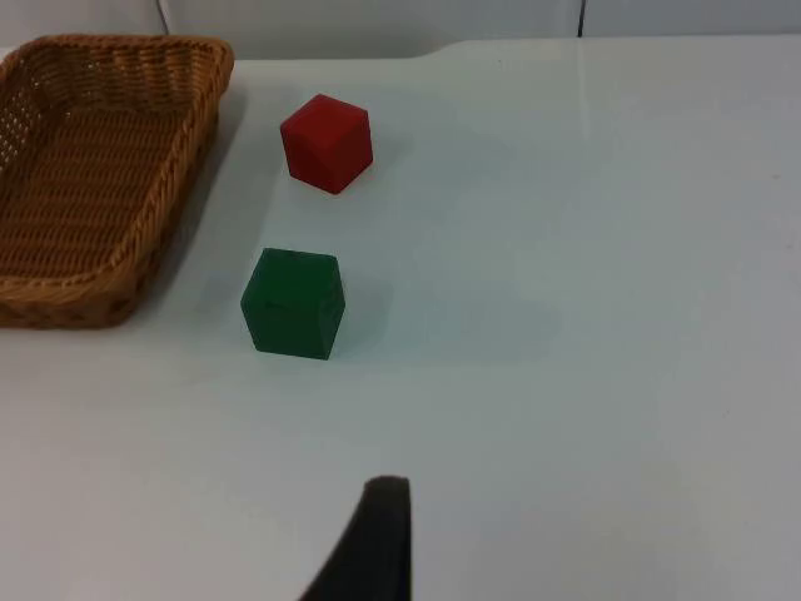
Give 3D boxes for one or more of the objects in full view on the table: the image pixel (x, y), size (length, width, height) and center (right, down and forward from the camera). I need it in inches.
green cube: [293, 303], [2.1, 1.9, 1.9], [-2.6, 0.2, 19.3] in

